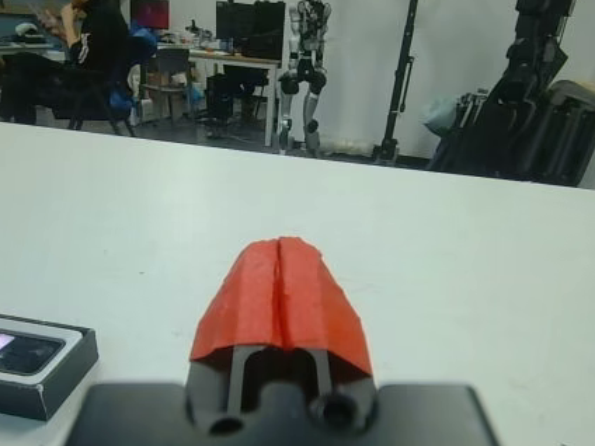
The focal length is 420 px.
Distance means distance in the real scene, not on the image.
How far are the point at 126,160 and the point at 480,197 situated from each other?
494mm

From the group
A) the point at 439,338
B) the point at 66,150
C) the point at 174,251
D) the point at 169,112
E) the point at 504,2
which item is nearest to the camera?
the point at 439,338

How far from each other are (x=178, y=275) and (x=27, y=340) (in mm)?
132

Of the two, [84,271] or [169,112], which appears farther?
[169,112]

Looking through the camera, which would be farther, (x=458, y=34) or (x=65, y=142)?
(x=458, y=34)

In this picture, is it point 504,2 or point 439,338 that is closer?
point 439,338

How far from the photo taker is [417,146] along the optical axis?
348.5cm

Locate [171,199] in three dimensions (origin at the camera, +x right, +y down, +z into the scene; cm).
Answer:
(-14.3, -2.6, 47.9)

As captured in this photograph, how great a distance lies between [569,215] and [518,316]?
12.03 inches

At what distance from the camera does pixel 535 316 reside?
1.081 feet

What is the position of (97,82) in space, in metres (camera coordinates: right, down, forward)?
(-1.119, -0.779, 2.424)

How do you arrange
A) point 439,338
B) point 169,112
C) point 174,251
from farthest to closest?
1. point 169,112
2. point 174,251
3. point 439,338

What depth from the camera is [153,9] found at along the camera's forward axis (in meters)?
3.971

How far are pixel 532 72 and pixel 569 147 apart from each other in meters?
0.864

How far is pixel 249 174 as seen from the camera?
0.595 m

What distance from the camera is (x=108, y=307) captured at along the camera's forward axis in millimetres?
280

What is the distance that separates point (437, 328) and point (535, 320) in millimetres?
85

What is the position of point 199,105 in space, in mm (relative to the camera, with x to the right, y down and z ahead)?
(-867, -1020, 3859)

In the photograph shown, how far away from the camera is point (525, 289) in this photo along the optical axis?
14.44 inches

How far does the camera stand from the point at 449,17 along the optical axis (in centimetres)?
317.6

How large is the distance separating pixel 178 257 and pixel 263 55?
3420mm

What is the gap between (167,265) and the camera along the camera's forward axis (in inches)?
13.42

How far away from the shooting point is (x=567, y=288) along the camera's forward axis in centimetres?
37.8
